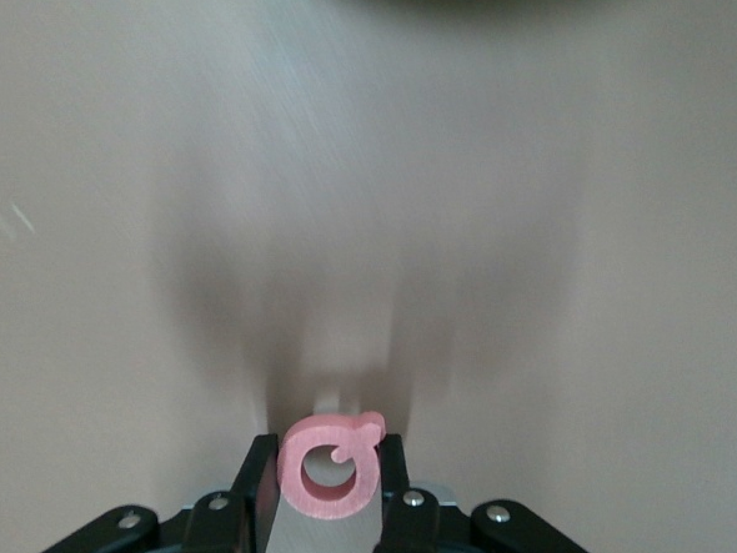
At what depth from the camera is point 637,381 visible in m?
0.169

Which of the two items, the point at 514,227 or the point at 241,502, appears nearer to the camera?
the point at 241,502

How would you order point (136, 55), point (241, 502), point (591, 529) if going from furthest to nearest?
point (591, 529)
point (136, 55)
point (241, 502)

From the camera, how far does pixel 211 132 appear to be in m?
0.155

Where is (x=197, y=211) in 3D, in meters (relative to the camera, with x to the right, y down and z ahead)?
(-0.056, -0.021, 0.158)

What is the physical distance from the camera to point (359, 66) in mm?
154

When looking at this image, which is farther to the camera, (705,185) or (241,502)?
(705,185)

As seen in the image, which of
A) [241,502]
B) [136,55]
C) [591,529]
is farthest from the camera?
[591,529]

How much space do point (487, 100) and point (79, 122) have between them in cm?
13.2

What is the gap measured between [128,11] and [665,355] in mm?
211

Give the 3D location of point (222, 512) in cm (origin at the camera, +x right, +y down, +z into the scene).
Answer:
(-3.4, 5.5, 11.1)

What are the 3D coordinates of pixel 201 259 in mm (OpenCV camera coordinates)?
(-55, -6, 159)

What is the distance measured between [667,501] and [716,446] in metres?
0.026

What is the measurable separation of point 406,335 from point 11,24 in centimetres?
16.0

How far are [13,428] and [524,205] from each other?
0.191 m

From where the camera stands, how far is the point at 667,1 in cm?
15.5

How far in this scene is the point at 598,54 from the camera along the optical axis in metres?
0.156

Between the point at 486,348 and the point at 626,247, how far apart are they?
0.058 m

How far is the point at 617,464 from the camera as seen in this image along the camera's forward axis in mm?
172

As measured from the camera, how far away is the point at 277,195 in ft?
0.518

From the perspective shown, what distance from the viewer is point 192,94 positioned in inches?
6.04

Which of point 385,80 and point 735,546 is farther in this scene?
point 735,546

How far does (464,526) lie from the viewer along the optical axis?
0.112m
